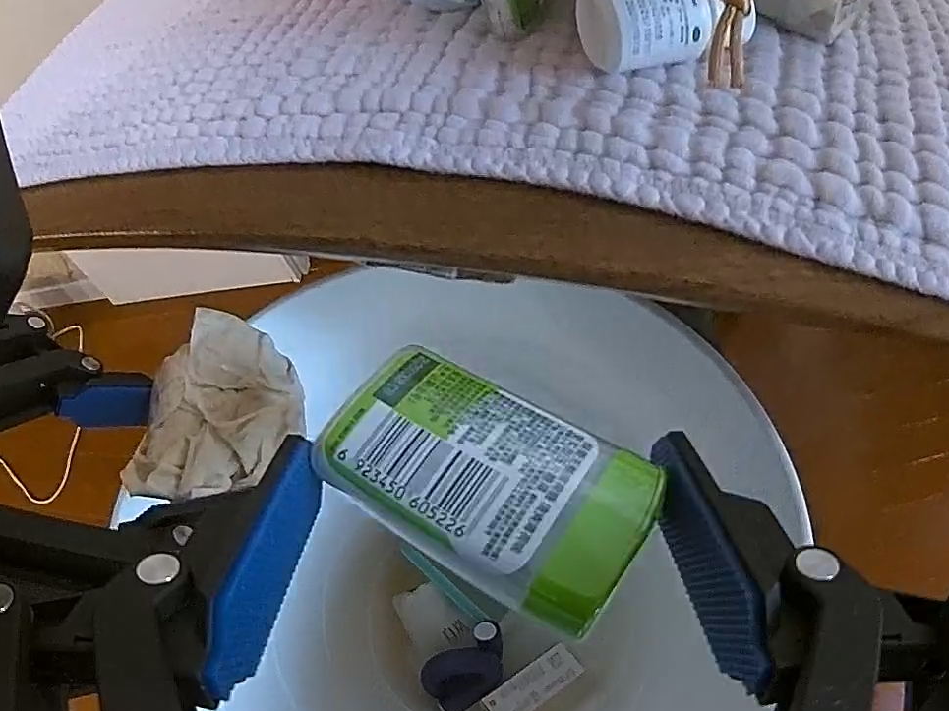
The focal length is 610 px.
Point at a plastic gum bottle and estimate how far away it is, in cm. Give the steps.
Location: (488, 473)
Endpoints: (443, 566), (527, 401)
Apparent size = √((527 − 443)² + (566 − 401)²) = 185 px
True size ≈ 3.4 cm
Depth = focal length × true size ÷ apparent size = 610 × 3.4 ÷ 185 = 11.2 cm
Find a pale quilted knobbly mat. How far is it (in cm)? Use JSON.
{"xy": [862, 149], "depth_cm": 16.0}
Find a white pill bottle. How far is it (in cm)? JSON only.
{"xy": [641, 23], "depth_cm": 16.8}
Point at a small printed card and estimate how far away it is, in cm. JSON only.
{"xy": [533, 691], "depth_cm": 34.9}
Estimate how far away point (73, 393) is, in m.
0.151
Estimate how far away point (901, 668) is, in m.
0.060
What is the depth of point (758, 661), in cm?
6.4
